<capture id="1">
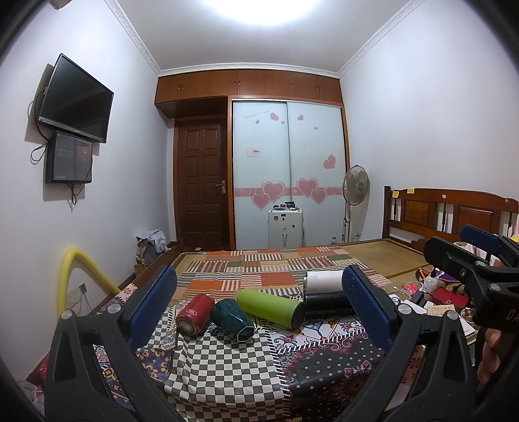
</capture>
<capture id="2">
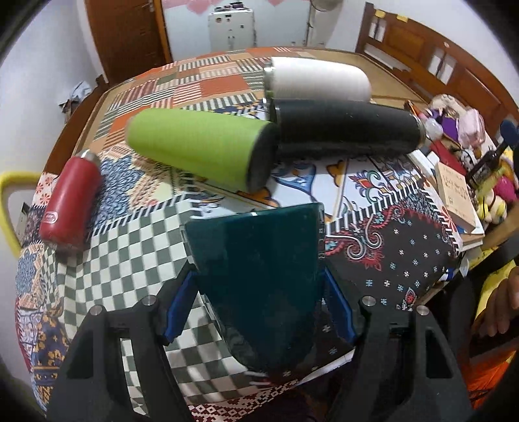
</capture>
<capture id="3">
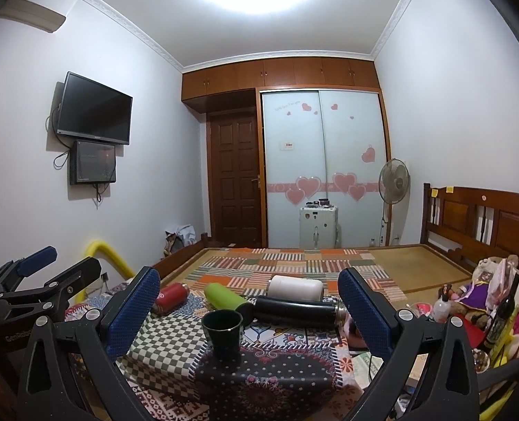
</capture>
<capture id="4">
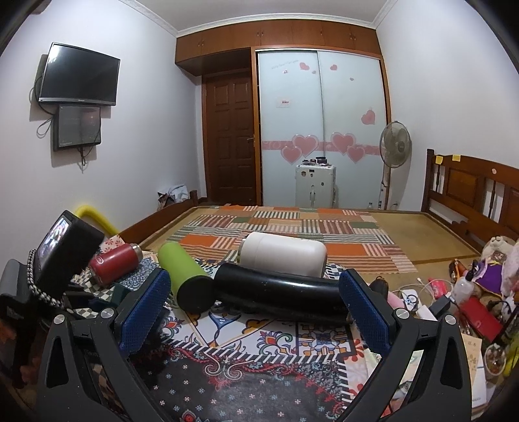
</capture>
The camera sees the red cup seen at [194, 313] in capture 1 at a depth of 0.36 m.
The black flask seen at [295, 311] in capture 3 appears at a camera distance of 0.41 m.
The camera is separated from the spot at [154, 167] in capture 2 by 0.21 m.
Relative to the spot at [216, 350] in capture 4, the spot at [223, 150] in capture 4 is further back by 2.56 m.
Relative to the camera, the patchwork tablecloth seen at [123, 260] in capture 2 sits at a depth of 0.15 m.
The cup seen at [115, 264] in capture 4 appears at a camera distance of 0.32 m.
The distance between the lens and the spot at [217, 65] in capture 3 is 2.23 m.
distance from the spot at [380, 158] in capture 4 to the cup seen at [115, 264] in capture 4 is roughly 2.37 m
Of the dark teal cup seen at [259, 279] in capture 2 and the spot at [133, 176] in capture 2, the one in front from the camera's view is the dark teal cup seen at [259, 279] in capture 2.
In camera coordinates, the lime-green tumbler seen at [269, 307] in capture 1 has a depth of 0.39 m.
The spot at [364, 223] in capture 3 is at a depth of 2.24 m.
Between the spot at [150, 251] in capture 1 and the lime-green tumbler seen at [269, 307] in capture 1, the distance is 1.79 m.
